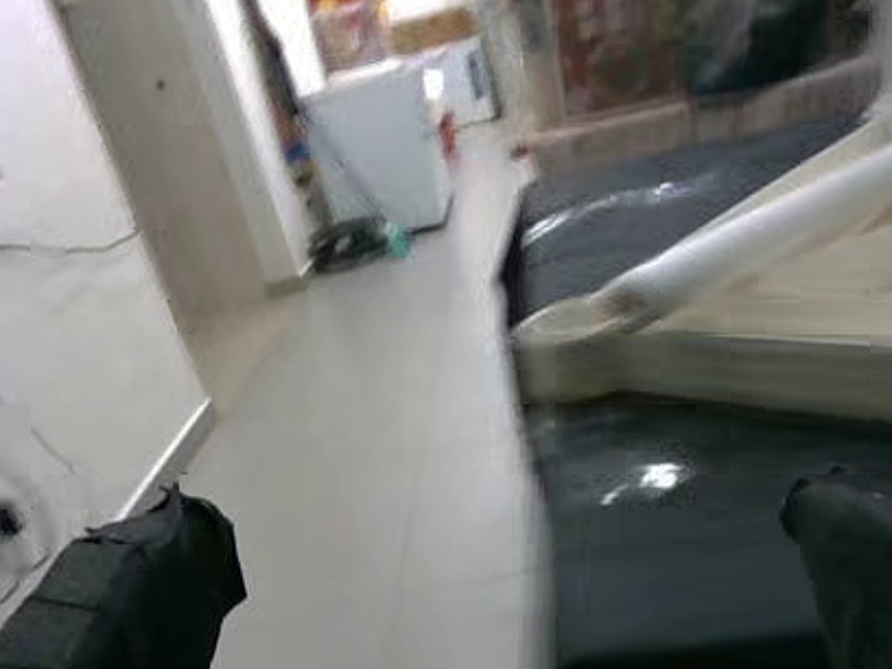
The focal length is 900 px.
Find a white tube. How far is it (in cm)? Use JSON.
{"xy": [884, 186], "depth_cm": 45.8}
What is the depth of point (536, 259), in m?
0.717
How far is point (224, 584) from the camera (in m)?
0.101
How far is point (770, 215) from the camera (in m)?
0.404
